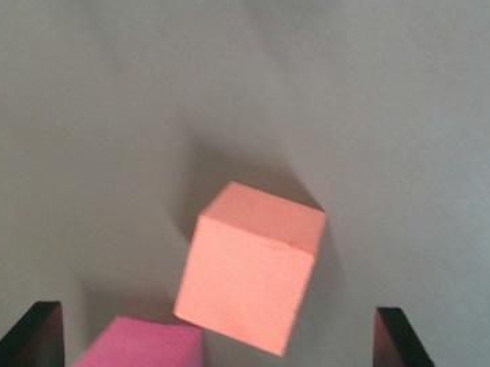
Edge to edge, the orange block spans 2.4 inches.
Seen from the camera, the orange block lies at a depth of 10.3 inches.
